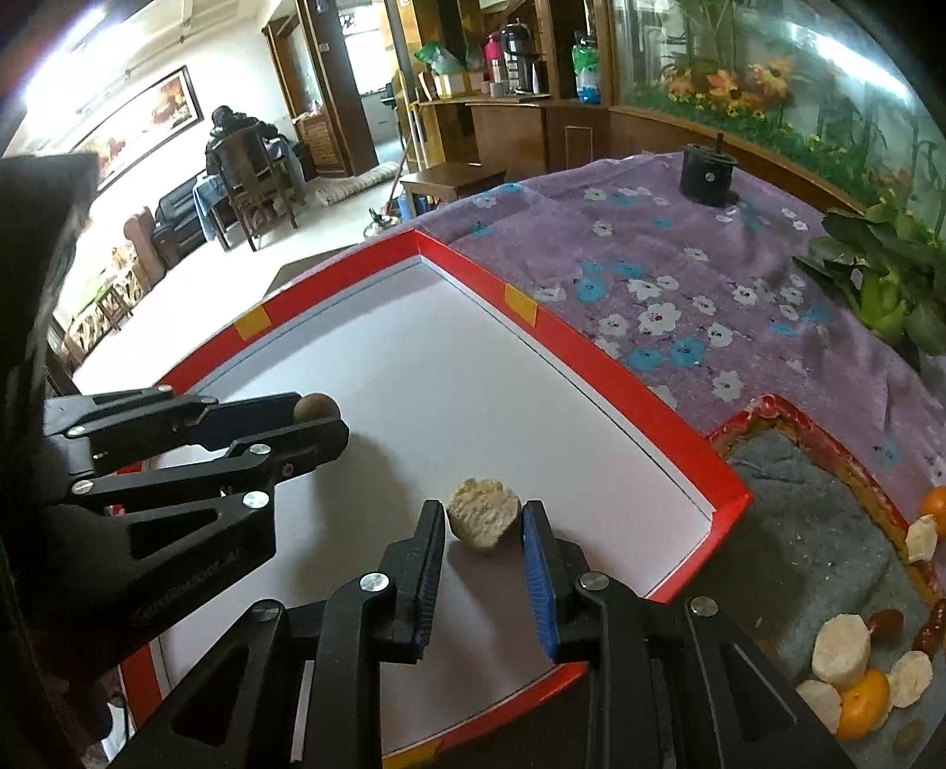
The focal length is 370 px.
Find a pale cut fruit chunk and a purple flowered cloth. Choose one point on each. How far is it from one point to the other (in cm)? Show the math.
Pale cut fruit chunk: pixel (483, 519), depth ≈ 11.4 cm
Purple flowered cloth: pixel (680, 284), depth ≈ 20.5 cm
Difference in the image plane ≈ 18.3 cm
Depth difference = 20.5 − 11.4 = 9.1 cm
Total distance = √(difference in the image plane² + depth difference²) = √(18.3² + 9.1²) = 20.4 cm
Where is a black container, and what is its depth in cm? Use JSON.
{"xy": [707, 169], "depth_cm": 25.5}
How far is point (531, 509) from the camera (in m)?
0.110
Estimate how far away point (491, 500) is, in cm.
11.7
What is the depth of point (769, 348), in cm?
16.6
